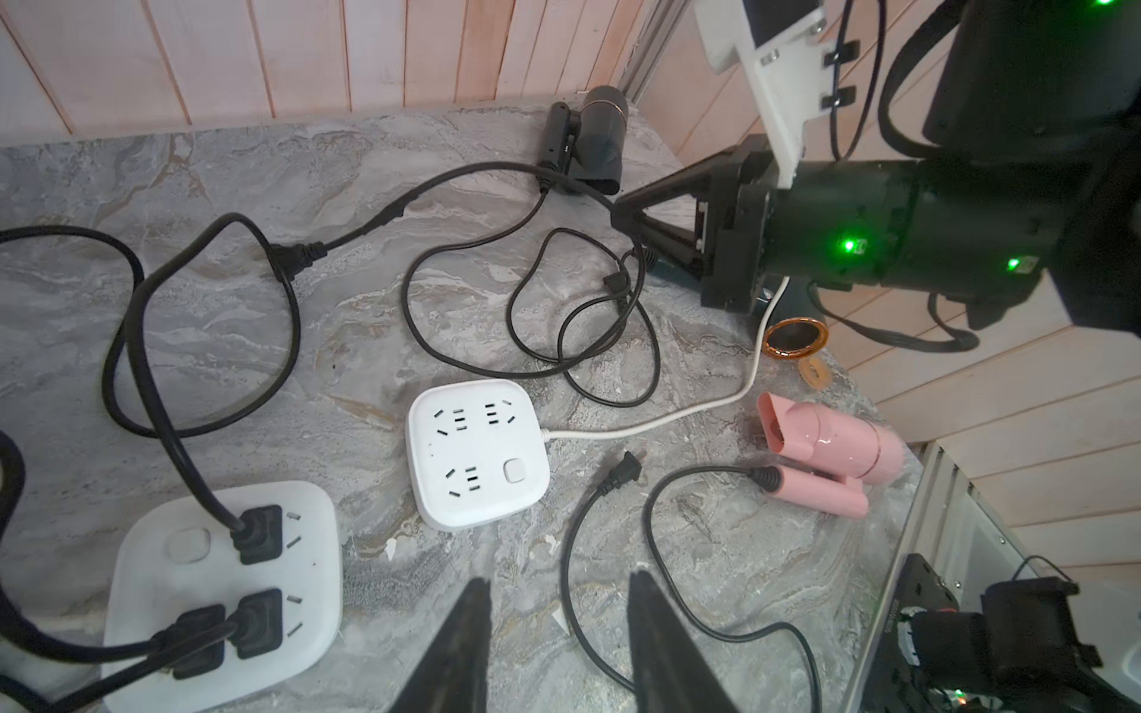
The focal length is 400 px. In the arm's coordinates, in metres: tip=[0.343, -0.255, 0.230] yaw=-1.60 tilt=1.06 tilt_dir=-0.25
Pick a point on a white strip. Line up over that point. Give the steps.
White strip: at (479, 454)
Where the gripper would land: (443, 612)
Gap right in the image ≈ 0.007 m
Gap up in the image ≈ 0.092 m
Image right, in the arm's axes = (cos(yaw), sin(yaw)) = (cos(-1.60), sin(-1.60)) = (-0.029, -1.000)
Image up, in the arm's axes = (-sin(yaw), cos(yaw)) = (1.000, -0.029)
Move = gap right · image right + gap up · image up = 0.007 · (-0.029, -1.000) + 0.092 · (1.000, -0.029) = (0.092, -0.010) m
Goal = tip + move = (0.343, -0.255) + (0.092, -0.010) = (0.435, -0.265) m
Distance to move = √(0.092² + (-0.010)²) = 0.093 m
Lined up before the move (within 0.02 m)? 0.093 ≥ 0.02, so no
